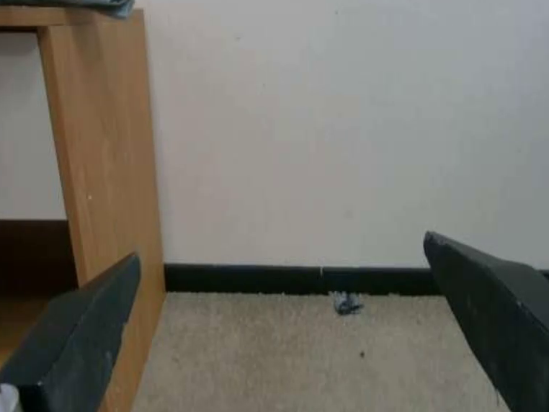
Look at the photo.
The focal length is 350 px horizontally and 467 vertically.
What's the distance from my viewpoint to the surface at <253, 22>? Roughly is fine. Answer in a sentence.
The camera is separated from the surface at <253, 22> by 26 in.
How distant is the surface at <480, 299> from the surface at <210, 266>? Roughly is fine. Answer in a sentence.
The surface at <210, 266> and the surface at <480, 299> sit about 29 in from each other.
hey which is further back, the surface at <16, 37> or the surface at <269, 294>
Answer in a sentence.
Ranking the surface at <16, 37> and the surface at <269, 294> by depth, the farther comes out as the surface at <269, 294>.
Can you tell if the surface at <281, 37> is more than 10 in away from the camera?
yep
When you look at this picture and think about how far things are from the camera, which would you say is nearer, the surface at <530, 142> or the surface at <480, 299>? Answer in a sentence.
Out of the surface at <530, 142> and the surface at <480, 299>, closest to the camera is the surface at <480, 299>.
